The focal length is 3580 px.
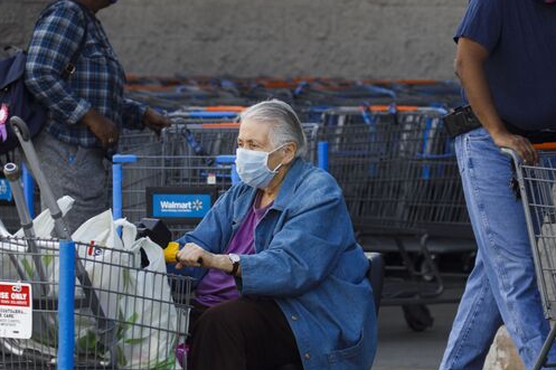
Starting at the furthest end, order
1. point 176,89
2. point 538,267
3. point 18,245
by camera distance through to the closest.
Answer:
point 176,89, point 538,267, point 18,245

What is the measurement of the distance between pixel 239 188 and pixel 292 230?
0.65m

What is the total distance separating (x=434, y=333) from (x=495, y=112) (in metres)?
7.38

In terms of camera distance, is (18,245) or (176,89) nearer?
(18,245)

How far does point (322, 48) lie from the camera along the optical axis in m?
33.0

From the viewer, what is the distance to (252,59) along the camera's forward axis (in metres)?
33.6

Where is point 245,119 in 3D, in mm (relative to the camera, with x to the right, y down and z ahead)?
(-107, -217, 11758)

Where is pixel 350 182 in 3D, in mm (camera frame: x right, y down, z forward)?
(421, -13, 20710)

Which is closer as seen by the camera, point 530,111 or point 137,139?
point 530,111

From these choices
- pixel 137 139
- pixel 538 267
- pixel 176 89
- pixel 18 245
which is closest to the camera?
pixel 18 245

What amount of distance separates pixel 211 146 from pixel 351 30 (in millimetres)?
13825

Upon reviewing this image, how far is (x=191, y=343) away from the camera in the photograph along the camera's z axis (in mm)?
11093

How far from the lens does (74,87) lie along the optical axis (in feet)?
55.4

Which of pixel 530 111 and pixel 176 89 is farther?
pixel 176 89

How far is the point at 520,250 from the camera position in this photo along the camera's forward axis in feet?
47.6

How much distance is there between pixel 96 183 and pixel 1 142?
1.80ft

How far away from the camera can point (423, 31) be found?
3195 cm

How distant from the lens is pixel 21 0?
24.0m

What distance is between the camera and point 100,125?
1674 centimetres

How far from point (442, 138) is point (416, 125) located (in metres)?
0.26

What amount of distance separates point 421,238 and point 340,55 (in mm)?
12069

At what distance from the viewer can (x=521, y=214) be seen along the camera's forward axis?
14.5 meters

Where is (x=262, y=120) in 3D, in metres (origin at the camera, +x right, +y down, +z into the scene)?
(-0.05, -0.21, 11.68)
